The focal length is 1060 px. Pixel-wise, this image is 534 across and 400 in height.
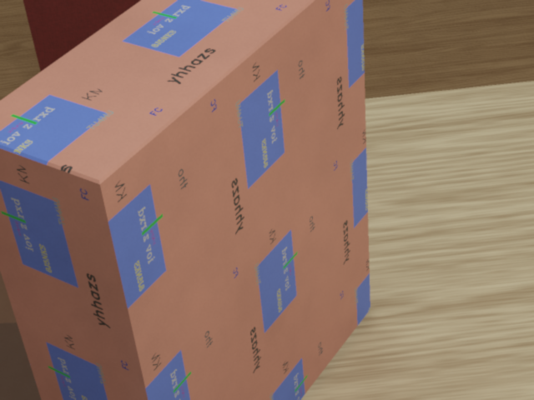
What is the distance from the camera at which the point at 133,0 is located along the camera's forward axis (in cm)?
190.7

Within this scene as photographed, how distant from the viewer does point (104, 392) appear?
39.0 cm

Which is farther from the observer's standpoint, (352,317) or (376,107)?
(376,107)

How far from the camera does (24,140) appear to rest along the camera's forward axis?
0.335 metres

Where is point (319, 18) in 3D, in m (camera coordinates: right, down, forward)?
(0.020, -0.069, 0.401)

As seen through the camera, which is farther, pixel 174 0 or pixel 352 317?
pixel 352 317

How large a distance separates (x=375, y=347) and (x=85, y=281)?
205 mm

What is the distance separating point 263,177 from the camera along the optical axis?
0.399m

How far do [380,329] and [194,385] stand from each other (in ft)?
0.493

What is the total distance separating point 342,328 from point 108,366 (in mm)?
163

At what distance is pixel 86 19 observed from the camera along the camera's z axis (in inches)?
75.74

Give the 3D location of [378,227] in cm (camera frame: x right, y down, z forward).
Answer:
(6.2, 1.5, 58.7)

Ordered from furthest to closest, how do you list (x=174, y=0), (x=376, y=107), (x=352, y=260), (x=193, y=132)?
(x=376, y=107) → (x=352, y=260) → (x=174, y=0) → (x=193, y=132)

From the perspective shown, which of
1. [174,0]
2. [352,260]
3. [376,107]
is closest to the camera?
[174,0]

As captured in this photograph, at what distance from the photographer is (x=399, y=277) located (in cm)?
55.4

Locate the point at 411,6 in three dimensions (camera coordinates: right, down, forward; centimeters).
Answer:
(31.5, -42.2, 230.6)

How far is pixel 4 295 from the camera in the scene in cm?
56.6

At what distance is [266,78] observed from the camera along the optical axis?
380 millimetres

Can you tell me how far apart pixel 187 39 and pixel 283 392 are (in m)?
0.176

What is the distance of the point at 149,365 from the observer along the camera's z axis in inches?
14.52

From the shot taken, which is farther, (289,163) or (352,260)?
(352,260)

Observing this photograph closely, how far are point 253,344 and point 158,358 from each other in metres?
0.069

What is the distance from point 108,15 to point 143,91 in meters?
1.617
